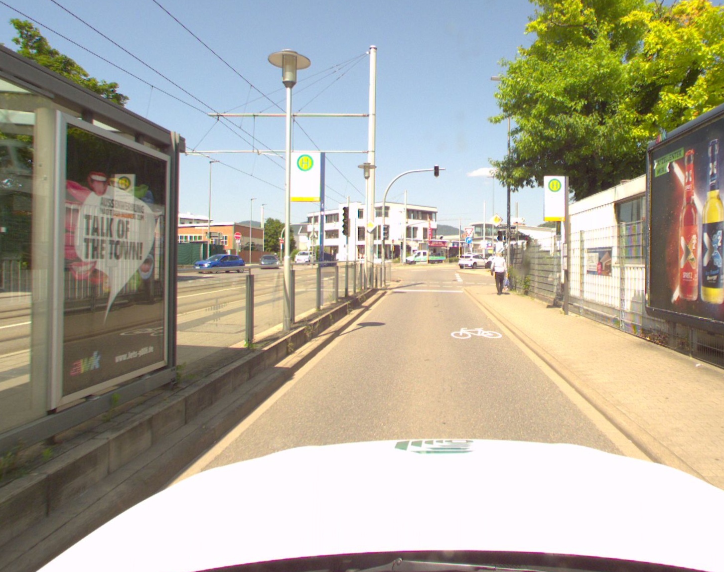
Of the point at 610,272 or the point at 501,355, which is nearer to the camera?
the point at 501,355

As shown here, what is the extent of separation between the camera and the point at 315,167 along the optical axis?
11.6 meters

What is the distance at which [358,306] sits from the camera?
14.1 m

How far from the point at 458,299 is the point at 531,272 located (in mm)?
2912

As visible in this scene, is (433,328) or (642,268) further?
(433,328)

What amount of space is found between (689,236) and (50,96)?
712cm

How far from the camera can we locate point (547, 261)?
14.5 m

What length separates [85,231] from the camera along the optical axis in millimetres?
3543

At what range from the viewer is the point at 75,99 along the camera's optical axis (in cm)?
341

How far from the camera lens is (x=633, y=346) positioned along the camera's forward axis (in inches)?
281

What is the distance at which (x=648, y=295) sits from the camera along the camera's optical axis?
7457mm

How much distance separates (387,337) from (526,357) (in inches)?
120

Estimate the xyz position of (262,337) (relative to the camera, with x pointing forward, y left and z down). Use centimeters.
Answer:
(730, 136, 71)

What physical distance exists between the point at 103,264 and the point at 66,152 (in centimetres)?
82

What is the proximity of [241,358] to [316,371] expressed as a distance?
122 cm

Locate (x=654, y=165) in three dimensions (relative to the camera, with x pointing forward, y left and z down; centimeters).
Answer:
(713, -476, -192)

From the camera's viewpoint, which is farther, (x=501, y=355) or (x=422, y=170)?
(x=422, y=170)

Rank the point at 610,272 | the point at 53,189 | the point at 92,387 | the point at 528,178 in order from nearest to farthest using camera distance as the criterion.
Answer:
the point at 53,189, the point at 92,387, the point at 610,272, the point at 528,178

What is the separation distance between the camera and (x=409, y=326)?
10.7 m

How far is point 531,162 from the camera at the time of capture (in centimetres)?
1763

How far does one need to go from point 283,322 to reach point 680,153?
682 cm

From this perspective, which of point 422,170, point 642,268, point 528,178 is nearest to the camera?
point 642,268

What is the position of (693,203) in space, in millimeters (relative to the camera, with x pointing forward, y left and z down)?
(6015, -4576, -1112)
